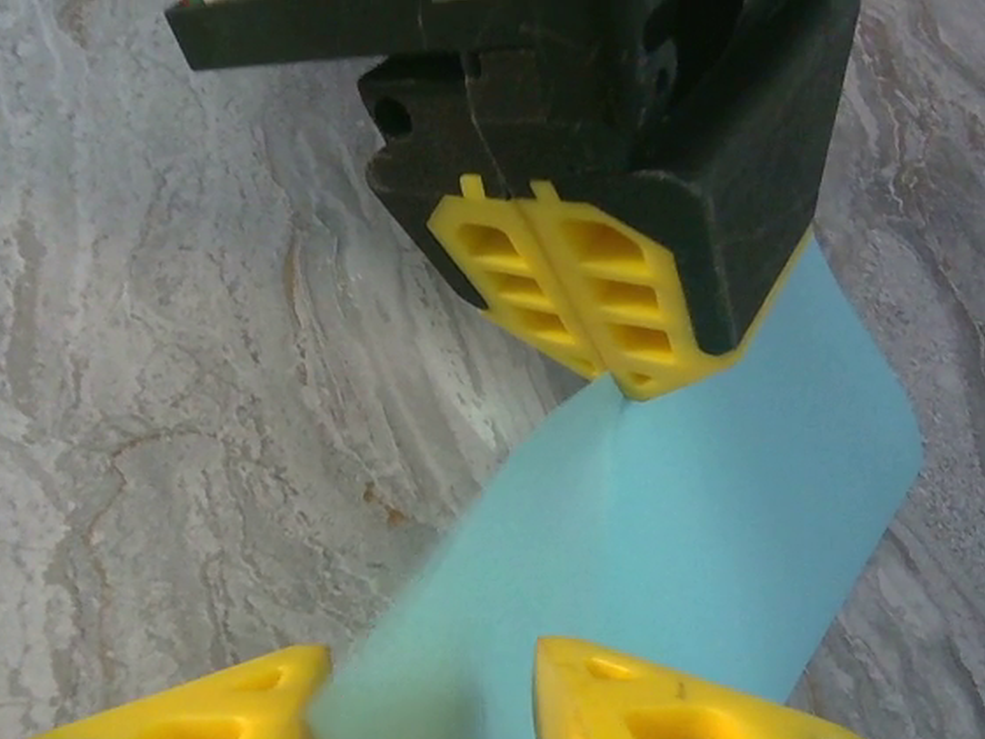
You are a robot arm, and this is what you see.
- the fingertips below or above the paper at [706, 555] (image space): below
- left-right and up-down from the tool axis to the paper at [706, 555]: 0.062 metres to the right, then 0.023 metres down
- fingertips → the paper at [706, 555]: 0.087 metres
